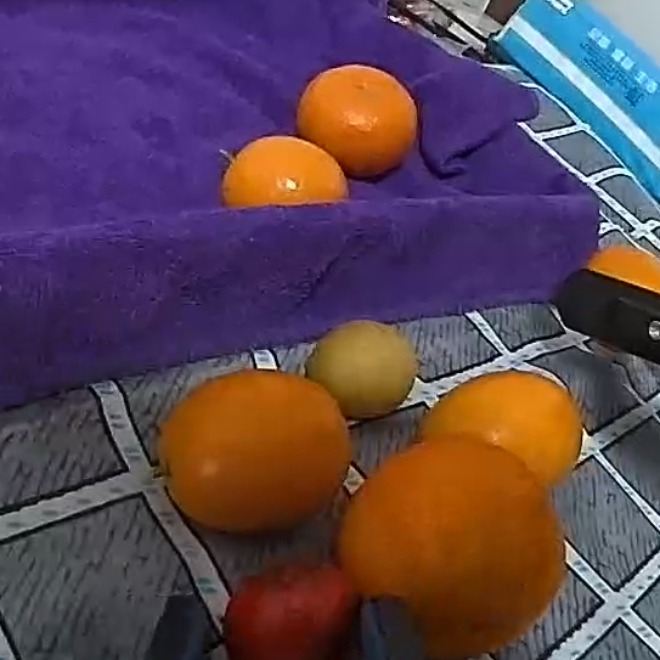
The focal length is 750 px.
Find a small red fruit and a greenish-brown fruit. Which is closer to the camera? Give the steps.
Small red fruit: at (289, 625), depth ~ 11.4 cm
Greenish-brown fruit: at (360, 367), depth ~ 16.8 cm
Compare the depths: 11.4 < 16.8
Answer: small red fruit
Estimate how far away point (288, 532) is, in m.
0.147
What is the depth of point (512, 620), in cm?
12.2
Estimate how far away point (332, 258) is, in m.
0.170
